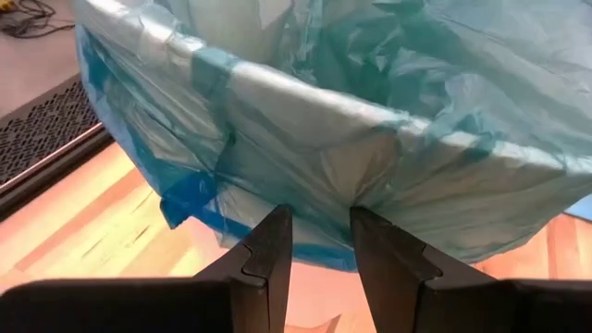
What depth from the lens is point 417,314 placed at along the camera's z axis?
62 millimetres

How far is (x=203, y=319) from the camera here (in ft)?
0.117

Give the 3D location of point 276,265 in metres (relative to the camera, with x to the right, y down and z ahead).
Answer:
(-0.005, 0.022, 0.069)

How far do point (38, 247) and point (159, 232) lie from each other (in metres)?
0.116

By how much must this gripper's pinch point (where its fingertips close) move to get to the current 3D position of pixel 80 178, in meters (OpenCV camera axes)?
(-0.275, -0.009, 0.252)

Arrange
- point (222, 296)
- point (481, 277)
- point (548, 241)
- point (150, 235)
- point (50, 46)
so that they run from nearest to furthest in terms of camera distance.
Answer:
point (222, 296), point (481, 277), point (150, 235), point (548, 241), point (50, 46)

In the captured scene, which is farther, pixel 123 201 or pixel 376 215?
pixel 123 201

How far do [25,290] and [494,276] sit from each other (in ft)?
1.475

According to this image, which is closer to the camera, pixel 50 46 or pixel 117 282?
pixel 117 282

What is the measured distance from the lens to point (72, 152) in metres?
0.368

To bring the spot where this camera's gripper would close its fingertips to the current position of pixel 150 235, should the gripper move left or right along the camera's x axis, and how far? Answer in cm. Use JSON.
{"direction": "left", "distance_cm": 17.5}

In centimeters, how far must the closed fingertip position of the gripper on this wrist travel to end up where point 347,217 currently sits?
0.9

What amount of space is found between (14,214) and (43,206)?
0.025 metres

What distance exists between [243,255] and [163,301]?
34mm

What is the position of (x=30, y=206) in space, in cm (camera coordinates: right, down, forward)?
(-29.8, 4.1, 33.0)

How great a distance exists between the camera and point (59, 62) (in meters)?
1.707

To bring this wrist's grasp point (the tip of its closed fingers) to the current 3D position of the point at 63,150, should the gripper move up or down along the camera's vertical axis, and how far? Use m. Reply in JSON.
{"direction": "up", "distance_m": 0.043}

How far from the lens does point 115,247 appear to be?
0.319 meters

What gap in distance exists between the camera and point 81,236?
320 mm

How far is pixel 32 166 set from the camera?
0.348m

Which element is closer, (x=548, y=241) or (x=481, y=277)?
(x=481, y=277)

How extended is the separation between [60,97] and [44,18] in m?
1.883

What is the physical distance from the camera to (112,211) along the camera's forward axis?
1.122 ft

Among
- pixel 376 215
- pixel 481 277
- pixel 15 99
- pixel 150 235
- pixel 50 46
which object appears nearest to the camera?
pixel 481 277

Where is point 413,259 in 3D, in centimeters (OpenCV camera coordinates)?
(2.6, 2.0, 6.7)

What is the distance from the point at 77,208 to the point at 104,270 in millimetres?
87

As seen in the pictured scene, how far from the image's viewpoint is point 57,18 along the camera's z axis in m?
1.985
